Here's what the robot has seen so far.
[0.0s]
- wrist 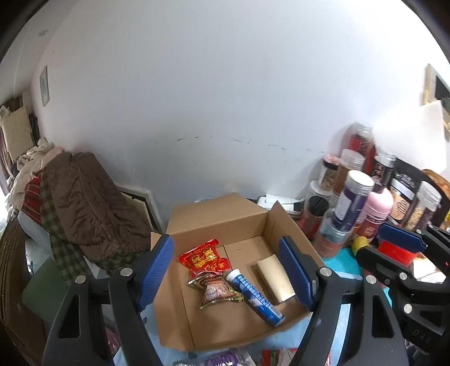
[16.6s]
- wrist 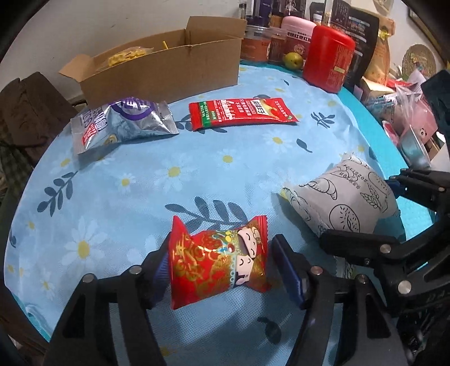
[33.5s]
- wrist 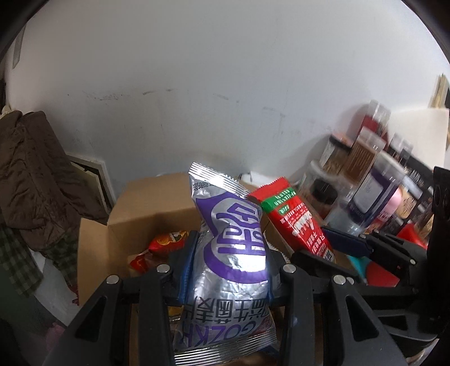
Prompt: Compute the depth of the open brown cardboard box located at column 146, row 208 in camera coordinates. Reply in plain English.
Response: Maybe 20.4 cm.

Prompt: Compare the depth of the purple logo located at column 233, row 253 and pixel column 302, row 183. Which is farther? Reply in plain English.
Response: pixel column 302, row 183

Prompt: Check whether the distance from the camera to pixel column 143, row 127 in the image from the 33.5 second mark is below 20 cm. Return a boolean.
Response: false

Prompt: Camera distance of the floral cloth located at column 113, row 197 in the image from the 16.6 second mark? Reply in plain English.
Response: It's about 13.1 cm away.

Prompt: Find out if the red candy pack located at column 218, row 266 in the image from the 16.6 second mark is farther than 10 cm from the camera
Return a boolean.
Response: false

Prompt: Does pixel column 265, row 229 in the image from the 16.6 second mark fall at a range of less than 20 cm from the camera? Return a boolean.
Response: true

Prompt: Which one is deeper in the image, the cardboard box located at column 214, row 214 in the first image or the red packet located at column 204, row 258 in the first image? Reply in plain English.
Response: the cardboard box

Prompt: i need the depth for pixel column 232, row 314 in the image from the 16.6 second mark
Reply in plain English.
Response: Approximately 9.2 cm.

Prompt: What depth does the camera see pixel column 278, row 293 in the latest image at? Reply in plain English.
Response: The depth is 6.5 cm.

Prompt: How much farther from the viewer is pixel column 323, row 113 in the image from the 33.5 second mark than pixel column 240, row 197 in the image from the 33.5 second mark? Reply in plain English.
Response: 20.7 cm behind.

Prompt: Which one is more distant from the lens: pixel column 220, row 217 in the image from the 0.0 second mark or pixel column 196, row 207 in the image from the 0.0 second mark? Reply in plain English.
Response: Pixel column 196, row 207 in the image from the 0.0 second mark, I'd say.

